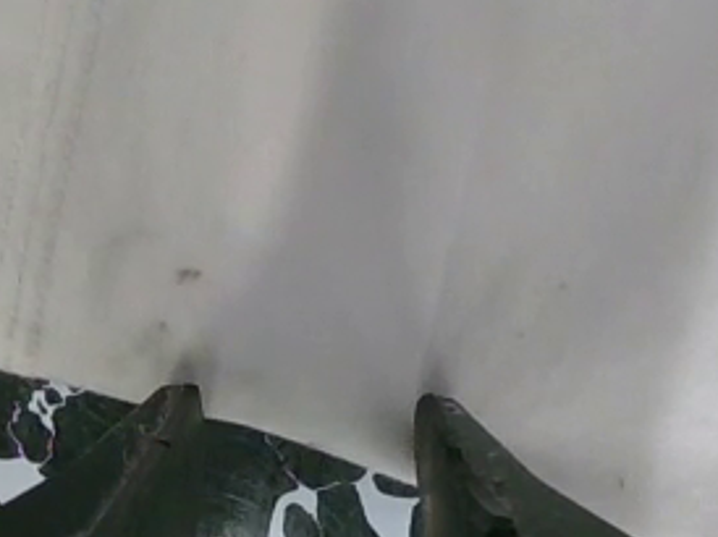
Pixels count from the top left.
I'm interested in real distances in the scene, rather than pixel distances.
A straight line from the point at <357, 77> to the point at <203, 394> would be 5.6 cm long.
The depth of the point at <528, 480> is 11.1 cm.
In this image, the depth of the point at <77, 216> is roughly 14.8 cm.
distance from the point at <66, 223> to the point at <501, 45> is roughly 6.8 cm
From the lens, the point at <357, 77> is about 13.1 cm away.
